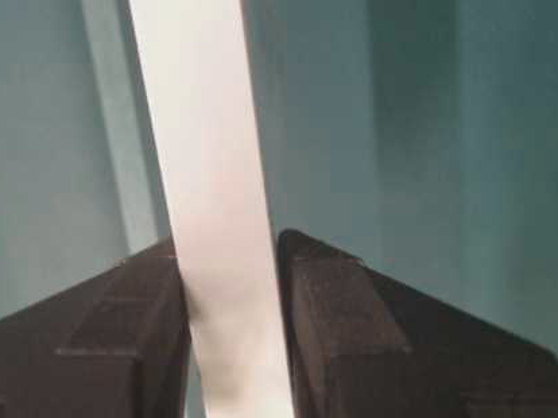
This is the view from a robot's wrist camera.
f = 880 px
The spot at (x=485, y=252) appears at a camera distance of 0.357m.
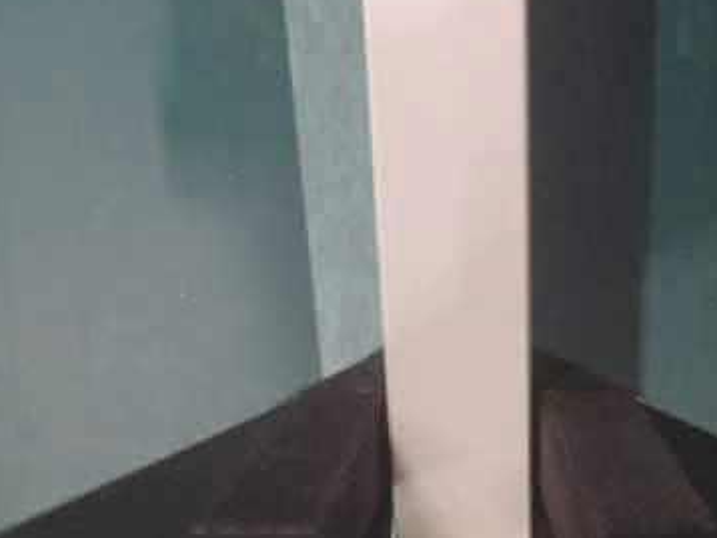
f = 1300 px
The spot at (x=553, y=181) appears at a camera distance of 0.179m.
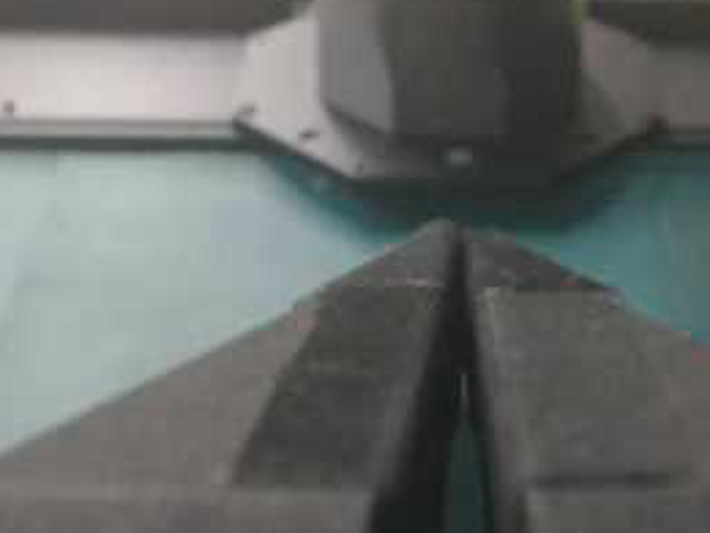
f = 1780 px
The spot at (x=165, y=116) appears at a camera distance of 0.837m.
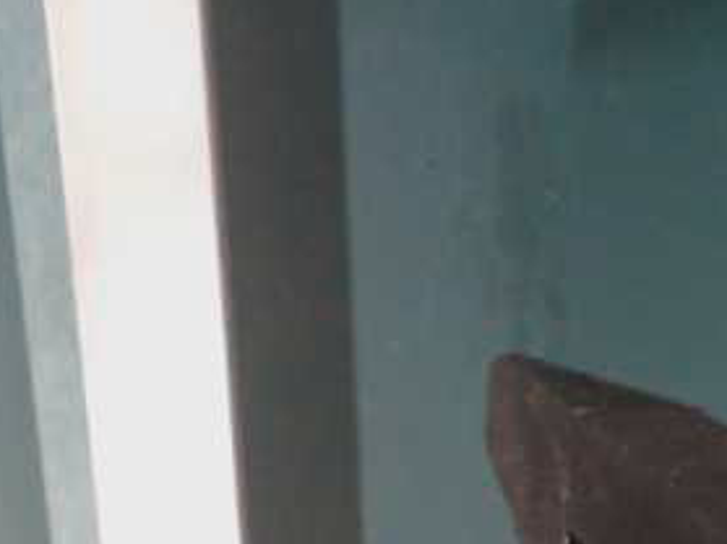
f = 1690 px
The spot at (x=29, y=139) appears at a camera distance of 0.209m.
